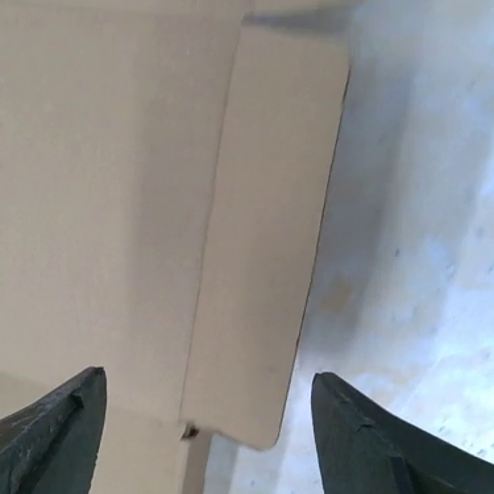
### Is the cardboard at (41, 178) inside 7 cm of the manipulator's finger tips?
nope

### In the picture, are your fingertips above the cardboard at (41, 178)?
nope

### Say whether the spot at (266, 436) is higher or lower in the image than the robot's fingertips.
lower

